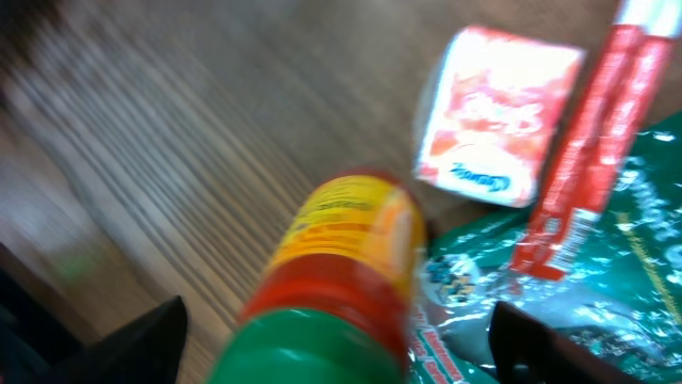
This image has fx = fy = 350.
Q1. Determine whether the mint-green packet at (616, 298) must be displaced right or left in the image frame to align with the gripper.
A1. left

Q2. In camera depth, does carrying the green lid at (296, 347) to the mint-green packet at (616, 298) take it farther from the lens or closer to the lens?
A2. farther

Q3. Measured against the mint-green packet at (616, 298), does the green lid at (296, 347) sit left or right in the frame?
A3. left

